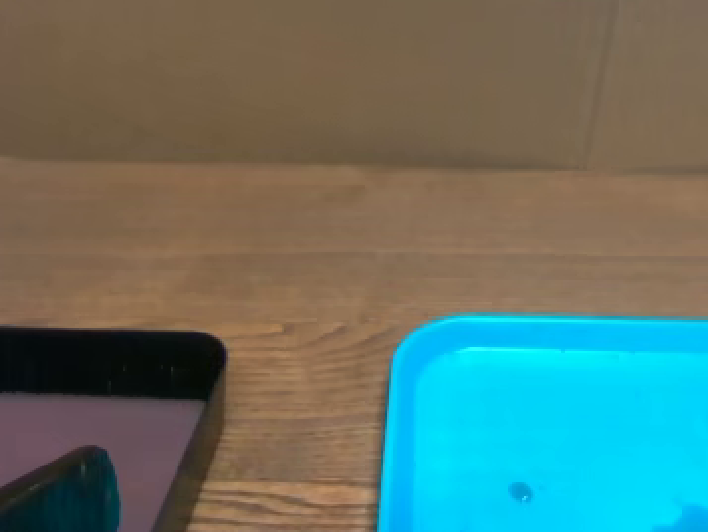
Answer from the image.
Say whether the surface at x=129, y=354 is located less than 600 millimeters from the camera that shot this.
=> yes
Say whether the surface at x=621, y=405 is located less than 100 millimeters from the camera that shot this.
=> no
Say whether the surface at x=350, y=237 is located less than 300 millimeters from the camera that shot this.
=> no
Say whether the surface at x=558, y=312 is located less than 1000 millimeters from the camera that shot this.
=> yes
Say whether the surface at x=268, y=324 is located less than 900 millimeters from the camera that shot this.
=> yes
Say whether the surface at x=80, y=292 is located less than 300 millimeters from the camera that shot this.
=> no
